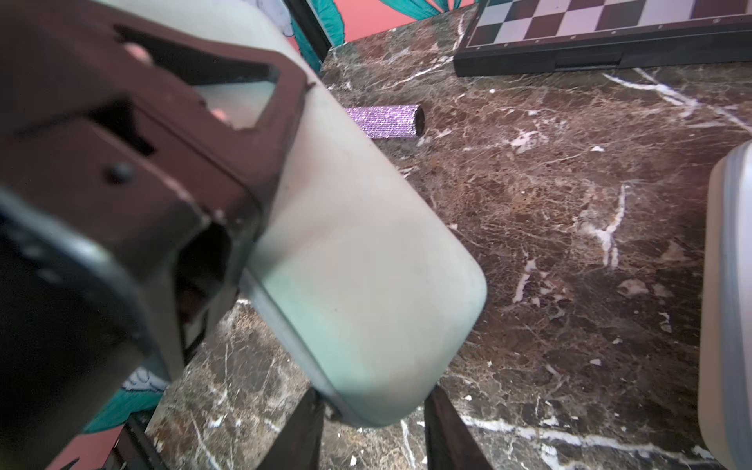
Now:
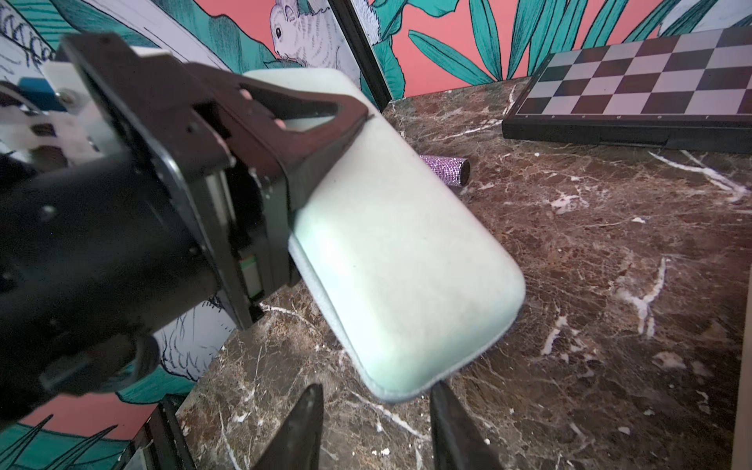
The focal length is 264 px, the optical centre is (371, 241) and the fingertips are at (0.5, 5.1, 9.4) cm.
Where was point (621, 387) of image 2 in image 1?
[591, 321]
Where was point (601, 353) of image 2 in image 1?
[570, 291]
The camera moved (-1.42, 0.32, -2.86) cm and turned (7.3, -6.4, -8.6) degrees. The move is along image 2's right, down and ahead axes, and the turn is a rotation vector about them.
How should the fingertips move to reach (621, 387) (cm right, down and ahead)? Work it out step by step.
In image 1: (591, 321)
Lens distortion: small, but non-square pixels can throw off triangulation
Estimated depth ≈ 20.0 cm
Right of the camera ≈ 19.0 cm
Down from the camera ≈ 10.4 cm
Offset = (right, down, depth) - fingertips = (19.0, 10.4, 20.0) - (0.5, 5.1, 9.4) = (18.5, 5.3, 10.6) cm
Would the fingertips close on that exact spot? no
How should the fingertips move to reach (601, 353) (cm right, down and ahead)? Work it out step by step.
In image 1: (570, 291)
Lens distortion: small, but non-square pixels can throw off triangulation
Estimated depth ≈ 21.6 cm
Right of the camera ≈ 18.8 cm
Down from the camera ≈ 8.5 cm
Offset = (right, down, depth) - fingertips = (18.8, 8.5, 21.6) - (0.5, 5.1, 9.4) = (18.3, 3.4, 12.2) cm
Would the fingertips close on that exact spot? no
